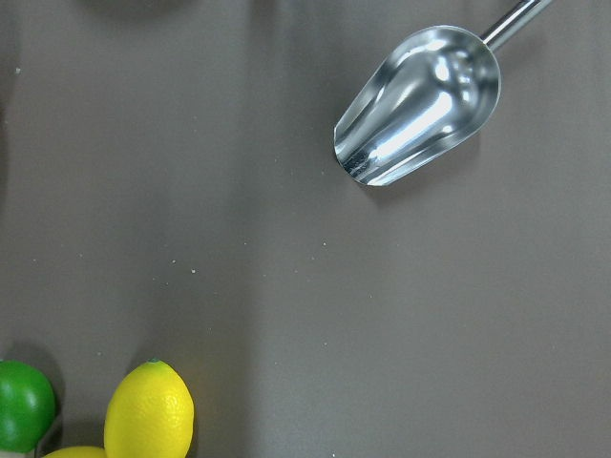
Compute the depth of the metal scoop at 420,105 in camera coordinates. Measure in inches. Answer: 14.9 in.
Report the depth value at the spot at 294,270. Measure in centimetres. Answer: 38.8 cm.
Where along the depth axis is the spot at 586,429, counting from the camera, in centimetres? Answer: 37.9 cm.
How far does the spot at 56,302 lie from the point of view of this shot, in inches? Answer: 15.1 in.
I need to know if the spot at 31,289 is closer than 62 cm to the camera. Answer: Yes.
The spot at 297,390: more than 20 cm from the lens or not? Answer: Yes.
